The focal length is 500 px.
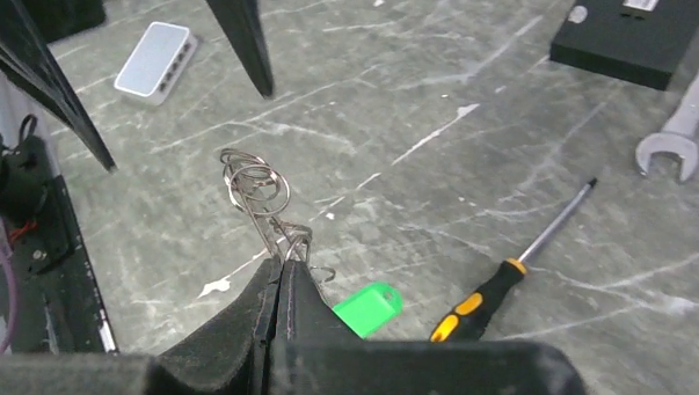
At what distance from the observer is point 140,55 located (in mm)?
621

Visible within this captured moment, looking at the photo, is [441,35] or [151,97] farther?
[151,97]

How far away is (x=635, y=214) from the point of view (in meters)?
0.419

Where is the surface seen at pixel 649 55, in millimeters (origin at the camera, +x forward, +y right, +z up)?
(444, 250, 119)

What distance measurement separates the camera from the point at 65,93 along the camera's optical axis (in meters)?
0.211

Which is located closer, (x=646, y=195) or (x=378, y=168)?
(x=646, y=195)

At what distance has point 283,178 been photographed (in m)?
0.516

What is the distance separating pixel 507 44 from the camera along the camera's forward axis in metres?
0.511

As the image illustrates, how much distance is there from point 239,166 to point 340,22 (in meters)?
0.203

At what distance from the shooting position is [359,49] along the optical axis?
557 mm

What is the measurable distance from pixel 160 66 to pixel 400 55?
0.292 metres

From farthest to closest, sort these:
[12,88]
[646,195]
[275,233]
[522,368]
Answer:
[12,88], [275,233], [646,195], [522,368]

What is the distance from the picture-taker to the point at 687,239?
0.402 meters

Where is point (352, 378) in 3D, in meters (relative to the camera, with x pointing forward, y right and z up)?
(0.032, 0.000, -0.012)

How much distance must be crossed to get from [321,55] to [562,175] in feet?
0.932

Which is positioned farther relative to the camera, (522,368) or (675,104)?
(675,104)

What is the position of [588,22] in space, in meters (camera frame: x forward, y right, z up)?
(0.470, 0.212, 0.156)

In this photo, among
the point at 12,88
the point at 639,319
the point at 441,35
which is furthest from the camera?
the point at 12,88

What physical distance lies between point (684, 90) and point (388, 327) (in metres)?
0.319

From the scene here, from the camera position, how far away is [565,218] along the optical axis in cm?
43.1

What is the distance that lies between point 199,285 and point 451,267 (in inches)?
9.64

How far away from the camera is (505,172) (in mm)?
460

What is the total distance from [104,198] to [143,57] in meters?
0.187
